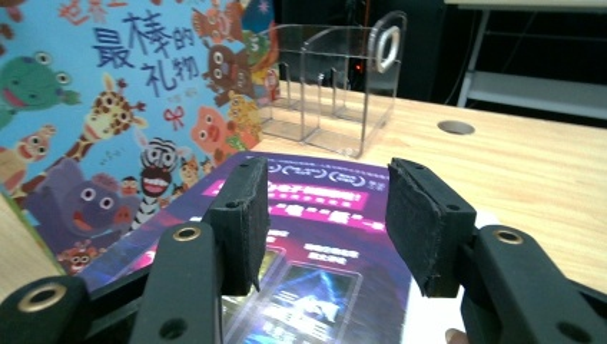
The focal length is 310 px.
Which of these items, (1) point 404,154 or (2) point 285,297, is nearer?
(2) point 285,297

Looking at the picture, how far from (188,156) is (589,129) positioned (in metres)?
0.528

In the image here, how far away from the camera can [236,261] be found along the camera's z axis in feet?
0.247

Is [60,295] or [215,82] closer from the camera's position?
[60,295]

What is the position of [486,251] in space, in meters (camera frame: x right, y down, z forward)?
(0.038, 0.017, 0.065)

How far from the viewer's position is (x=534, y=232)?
10.34 inches

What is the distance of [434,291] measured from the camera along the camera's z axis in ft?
0.259

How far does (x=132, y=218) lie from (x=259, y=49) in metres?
0.328

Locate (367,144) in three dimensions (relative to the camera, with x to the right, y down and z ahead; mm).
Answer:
(80, -34, 388)

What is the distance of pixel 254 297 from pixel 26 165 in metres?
0.164

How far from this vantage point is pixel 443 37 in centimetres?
149.0

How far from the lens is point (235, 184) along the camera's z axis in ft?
0.281

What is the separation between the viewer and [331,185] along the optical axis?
0.248 metres

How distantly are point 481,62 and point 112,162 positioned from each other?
6.378 feet

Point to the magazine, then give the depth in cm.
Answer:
[308,287], 16.6 cm

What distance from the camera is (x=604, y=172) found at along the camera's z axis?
1.113ft

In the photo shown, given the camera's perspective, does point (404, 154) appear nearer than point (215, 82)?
No

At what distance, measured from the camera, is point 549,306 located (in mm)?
50
